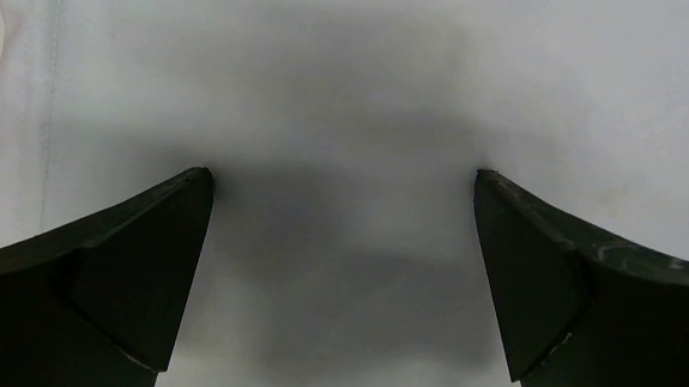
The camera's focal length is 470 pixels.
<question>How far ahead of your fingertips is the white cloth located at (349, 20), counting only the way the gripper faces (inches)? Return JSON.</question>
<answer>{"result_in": 1.4}</answer>
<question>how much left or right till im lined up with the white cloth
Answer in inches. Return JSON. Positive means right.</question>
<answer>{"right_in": 0.1}</answer>
